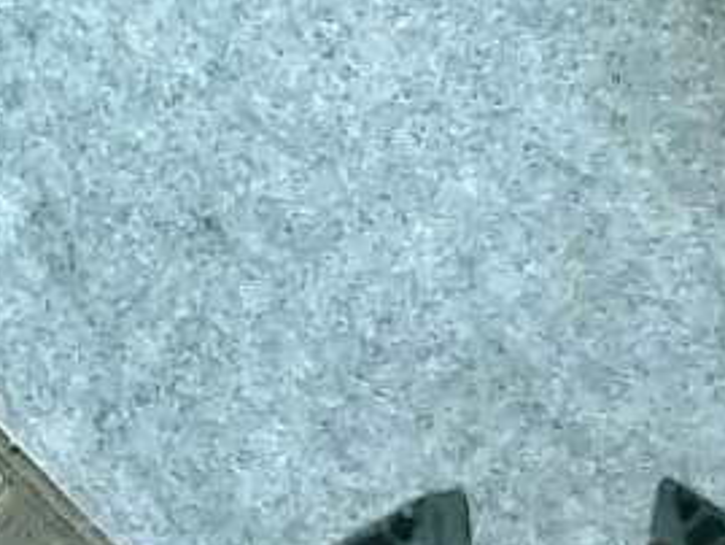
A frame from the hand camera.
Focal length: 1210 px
Operator: What distance separates the point at [222, 503] from the point at [419, 198]? In millimeters, please. Answer in JSON.
Robot: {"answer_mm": 89}
Operator: Where along the depth axis is the point at [254, 330], counting from the camera? In millimeters, please. Answer in JSON.
Robot: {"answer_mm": 301}
Operator: Tell me how far into the scene the point at [71, 227] sits, measured from the camera. In millimeters, please. Answer in JSON.
Robot: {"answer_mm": 317}
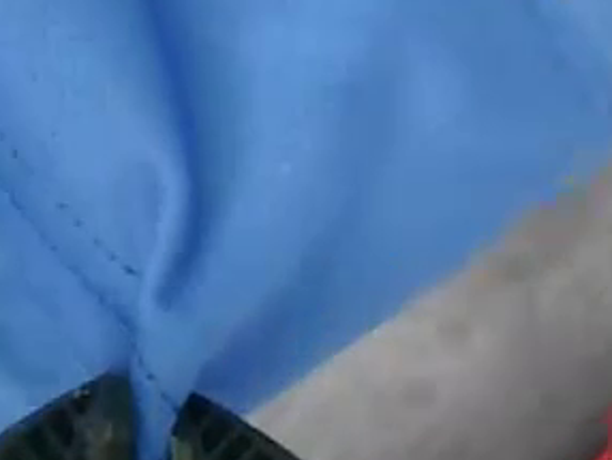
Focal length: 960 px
Operator: What distance separates the point at [544, 441] from the point at [488, 324]? In millimeters, please. Answer in JSON.
Robot: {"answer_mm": 40}
Operator: Where along the depth axis is the point at [146, 379], counting from the camera? In millimeters, please. Answer in JSON.
Robot: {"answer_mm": 142}
Operator: Tell me how far into the scene the point at [422, 317] sits, measured from the camera. In millimeters, please. Answer in JSON.
Robot: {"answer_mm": 243}
